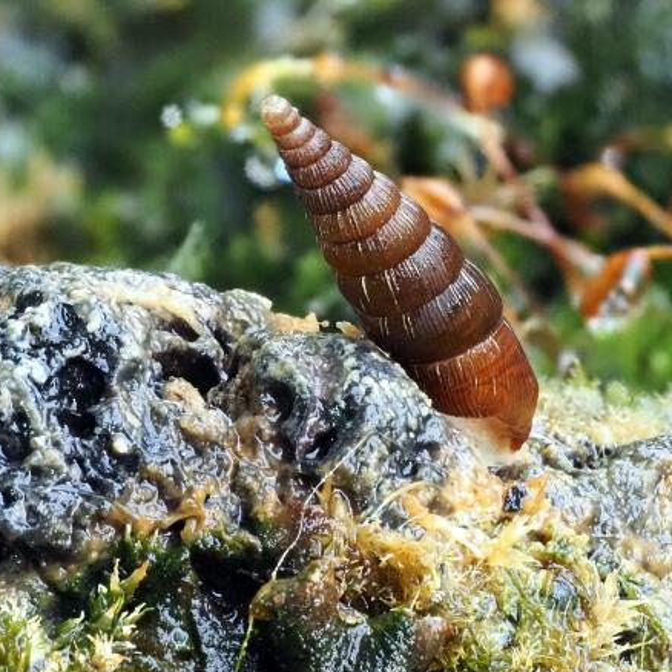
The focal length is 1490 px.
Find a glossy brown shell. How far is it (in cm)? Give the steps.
Pixel: (410, 283)
Endpoints: (266, 98), (527, 436)
Apparent size = √((527 − 266)² + (436 − 98)²) = 427 px
Real size ≈ 1.2 cm
Distance from the camera = focal length × real size ÷ apparent size = 1490 × 1.2 ÷ 427 = 4.2 cm
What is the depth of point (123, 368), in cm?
4.0
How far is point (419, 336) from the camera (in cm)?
4.2
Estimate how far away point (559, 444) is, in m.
0.045
